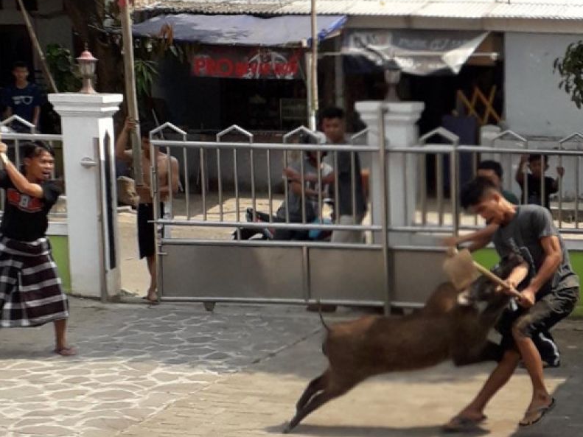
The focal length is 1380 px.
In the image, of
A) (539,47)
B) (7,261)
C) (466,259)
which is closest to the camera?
(466,259)

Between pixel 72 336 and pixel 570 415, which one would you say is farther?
pixel 72 336

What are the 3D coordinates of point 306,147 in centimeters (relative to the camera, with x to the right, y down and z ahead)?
(11, -55, 1068)

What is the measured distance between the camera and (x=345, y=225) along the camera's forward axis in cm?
1079

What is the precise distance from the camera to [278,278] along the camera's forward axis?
11.1m

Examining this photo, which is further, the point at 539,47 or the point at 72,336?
the point at 539,47

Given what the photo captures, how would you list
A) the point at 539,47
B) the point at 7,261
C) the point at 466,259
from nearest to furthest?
1. the point at 466,259
2. the point at 7,261
3. the point at 539,47

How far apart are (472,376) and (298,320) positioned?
284 centimetres

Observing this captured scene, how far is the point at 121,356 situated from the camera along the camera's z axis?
987 cm

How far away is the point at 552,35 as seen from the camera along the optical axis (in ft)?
62.7

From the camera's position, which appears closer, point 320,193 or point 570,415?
point 570,415

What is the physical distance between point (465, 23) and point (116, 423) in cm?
1211

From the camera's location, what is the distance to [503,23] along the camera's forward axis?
19105mm

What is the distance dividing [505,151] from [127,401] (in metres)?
3.46

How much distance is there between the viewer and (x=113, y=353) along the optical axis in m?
9.95

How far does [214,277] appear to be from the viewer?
36.8ft

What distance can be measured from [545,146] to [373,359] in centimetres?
1108

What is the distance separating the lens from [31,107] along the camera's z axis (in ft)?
61.6

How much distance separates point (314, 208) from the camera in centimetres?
1101

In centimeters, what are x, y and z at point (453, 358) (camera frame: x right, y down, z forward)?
(90, 78, 767)

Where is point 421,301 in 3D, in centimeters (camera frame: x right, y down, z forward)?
(98, 63, 1051)

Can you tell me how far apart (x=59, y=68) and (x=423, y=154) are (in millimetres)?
10383

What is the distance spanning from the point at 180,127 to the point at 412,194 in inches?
444
